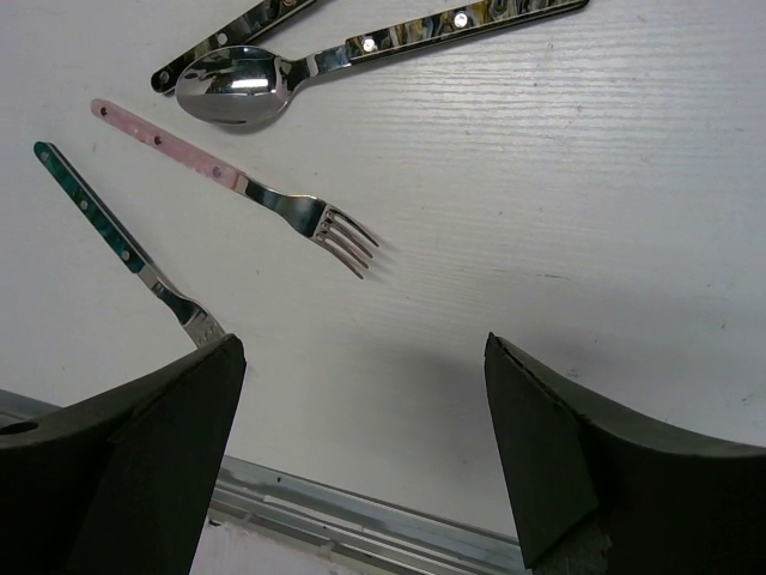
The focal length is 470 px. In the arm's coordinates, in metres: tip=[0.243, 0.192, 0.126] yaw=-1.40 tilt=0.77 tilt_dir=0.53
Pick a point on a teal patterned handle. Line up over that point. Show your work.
Teal patterned handle: at (65, 174)
Where the gripper would land: (441, 290)
Gap right in the picture: about -0.255 m
Gap up in the picture: about 0.067 m
Picture right, in the arm's axes = (cos(yaw), sin(yaw)) = (cos(-1.40), sin(-1.40)) = (0.170, -0.985)
Picture up, in the arm's axes = (-sin(yaw), cos(yaw)) = (0.985, 0.170)
Move = gap right * picture right + gap up * picture up = -0.255 * (0.170, -0.985) + 0.067 * (0.985, 0.170) = (0.023, 0.263) m
New position = tip + move = (0.243, 0.192) + (0.023, 0.263) = (0.266, 0.455) m
Length of the move = sqrt(0.023^2 + 0.263^2) = 0.264 m
Lined up already (within 0.02 m)? 0.264 >= 0.02, so no
